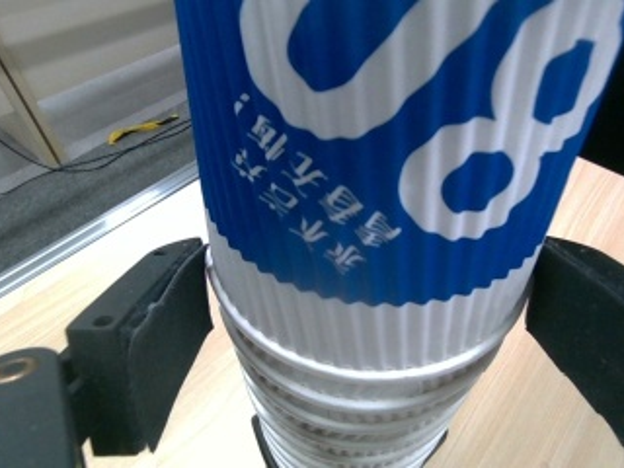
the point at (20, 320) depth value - 39.5cm.
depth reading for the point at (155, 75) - 177.8cm.
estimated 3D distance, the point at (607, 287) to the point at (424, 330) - 3.4cm.
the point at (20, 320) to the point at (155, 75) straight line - 161.5cm.
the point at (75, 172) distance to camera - 151.7cm.
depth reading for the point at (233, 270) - 7.8cm.
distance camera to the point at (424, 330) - 7.3cm.
